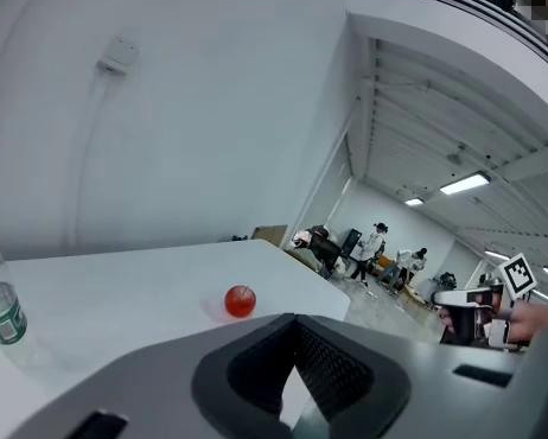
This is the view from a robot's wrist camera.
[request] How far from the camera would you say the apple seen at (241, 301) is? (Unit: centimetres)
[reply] 40.4 centimetres
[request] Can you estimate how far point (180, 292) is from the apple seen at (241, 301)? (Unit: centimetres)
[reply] 16.7 centimetres
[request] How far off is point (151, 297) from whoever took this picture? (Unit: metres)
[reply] 0.366 metres
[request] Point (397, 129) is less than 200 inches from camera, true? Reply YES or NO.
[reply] YES
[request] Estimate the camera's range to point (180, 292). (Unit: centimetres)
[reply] 42.5 centimetres
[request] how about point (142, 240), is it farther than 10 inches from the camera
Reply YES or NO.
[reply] YES
